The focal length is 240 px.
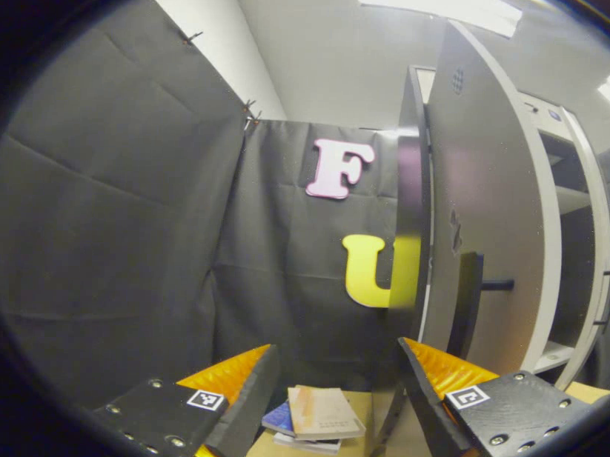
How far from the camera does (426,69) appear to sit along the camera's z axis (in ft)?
1.30

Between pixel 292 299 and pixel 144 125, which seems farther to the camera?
pixel 292 299

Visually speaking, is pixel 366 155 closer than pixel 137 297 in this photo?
No

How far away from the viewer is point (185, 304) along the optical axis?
685mm

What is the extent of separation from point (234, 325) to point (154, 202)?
561 millimetres

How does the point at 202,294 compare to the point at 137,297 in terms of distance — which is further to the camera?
the point at 202,294

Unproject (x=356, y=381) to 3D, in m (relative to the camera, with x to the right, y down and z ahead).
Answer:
(0.186, 0.703, 0.752)

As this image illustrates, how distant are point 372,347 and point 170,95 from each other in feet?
4.17

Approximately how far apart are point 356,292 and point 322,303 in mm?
136

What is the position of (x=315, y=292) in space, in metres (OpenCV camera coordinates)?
(0.035, 0.274, 0.855)

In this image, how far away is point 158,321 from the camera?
56.0cm

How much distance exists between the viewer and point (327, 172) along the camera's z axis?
1021 mm

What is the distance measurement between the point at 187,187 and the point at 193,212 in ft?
0.35

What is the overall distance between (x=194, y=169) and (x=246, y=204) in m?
0.28

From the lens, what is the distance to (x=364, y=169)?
101.5cm

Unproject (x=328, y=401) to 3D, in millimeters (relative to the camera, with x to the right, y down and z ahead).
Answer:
(53, 611, 543)

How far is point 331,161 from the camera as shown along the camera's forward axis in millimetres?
1036

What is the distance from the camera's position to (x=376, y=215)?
3.131ft

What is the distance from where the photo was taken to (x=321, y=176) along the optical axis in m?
1.02

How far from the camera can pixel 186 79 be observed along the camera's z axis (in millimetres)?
628

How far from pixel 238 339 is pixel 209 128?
3.078 feet
